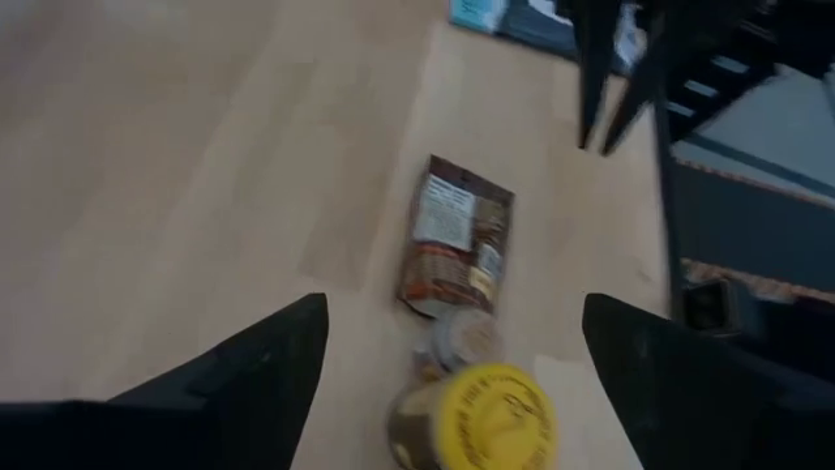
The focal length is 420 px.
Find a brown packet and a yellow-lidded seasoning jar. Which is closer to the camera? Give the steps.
Brown packet: pixel (462, 206), depth ≈ 31.6 cm
Yellow-lidded seasoning jar: pixel (474, 422), depth ≈ 15.8 cm
Compare the depths: 15.8 < 31.6
Answer: yellow-lidded seasoning jar
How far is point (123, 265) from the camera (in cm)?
24.8
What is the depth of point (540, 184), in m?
0.360
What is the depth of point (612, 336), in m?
0.093
